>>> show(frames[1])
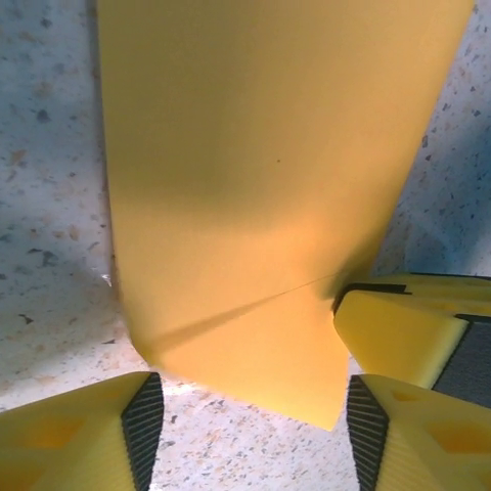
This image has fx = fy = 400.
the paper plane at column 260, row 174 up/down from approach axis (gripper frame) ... Up: 4.2 cm.
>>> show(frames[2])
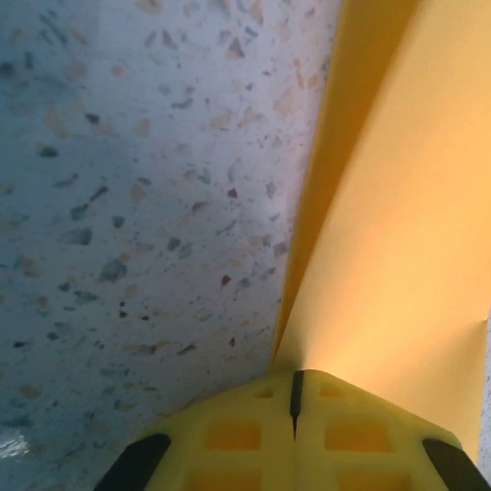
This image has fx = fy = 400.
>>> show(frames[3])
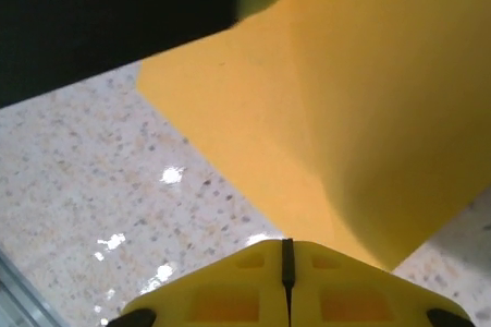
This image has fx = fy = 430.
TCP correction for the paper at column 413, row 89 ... Right: 2.5 cm and up: 3.6 cm.
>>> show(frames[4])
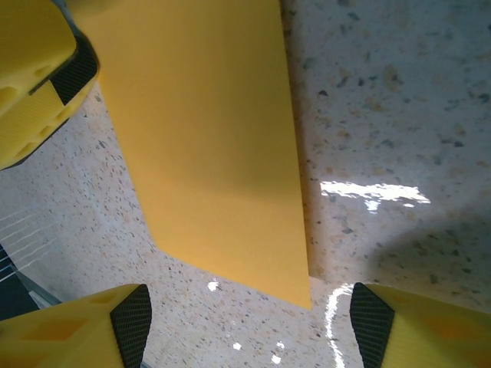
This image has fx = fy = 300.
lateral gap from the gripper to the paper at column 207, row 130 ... Left: 1.5 cm.
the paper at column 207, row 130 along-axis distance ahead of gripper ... 3.6 cm.
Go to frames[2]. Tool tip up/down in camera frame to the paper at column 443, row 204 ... Up.
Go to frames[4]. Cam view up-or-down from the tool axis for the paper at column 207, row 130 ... Up.
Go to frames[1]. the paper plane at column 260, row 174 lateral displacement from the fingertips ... Right: 0.1 cm.
